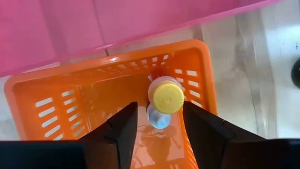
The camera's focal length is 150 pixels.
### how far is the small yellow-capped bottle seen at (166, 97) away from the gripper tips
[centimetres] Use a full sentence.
Right now, the small yellow-capped bottle seen at (166, 97) is 3.7 centimetres from the gripper tips.

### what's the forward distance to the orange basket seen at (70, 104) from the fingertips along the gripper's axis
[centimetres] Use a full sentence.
The approach depth from the fingertips to the orange basket seen at (70, 104) is about 1.9 centimetres.

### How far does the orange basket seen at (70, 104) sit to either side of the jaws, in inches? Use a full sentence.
Lining my fingers up with the orange basket seen at (70, 104) takes a sideways move of 3.0 inches left.

